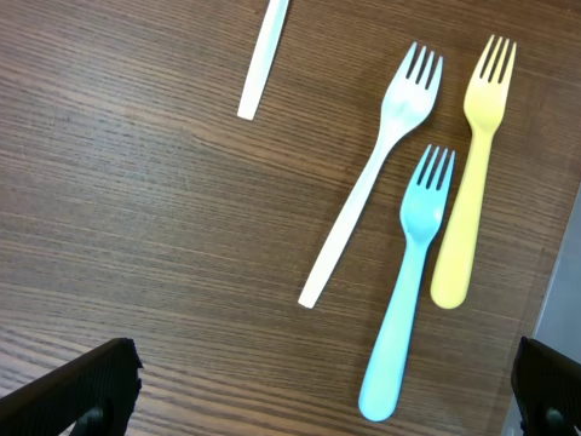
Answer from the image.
1. Working up from the photo's lower edge, would the white handle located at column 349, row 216 be met sooner than the pale-yellow plastic fork located at column 489, row 84?
yes
2. Which side of the white handle, right or left, should a spoon go if it must sit between the white handle and the pale-yellow plastic fork located at column 489, row 84 in the picture?
right
3. If you numbered the white handle and the pale-yellow plastic fork located at column 489, row 84 from right to left, which would get number 1: the white handle or the pale-yellow plastic fork located at column 489, row 84?
the pale-yellow plastic fork
4. Suppose someone pokes the blue fork located at column 421, row 211 so it slides left in the picture; does it go away from the centre or toward the centre of the frame?
toward the centre
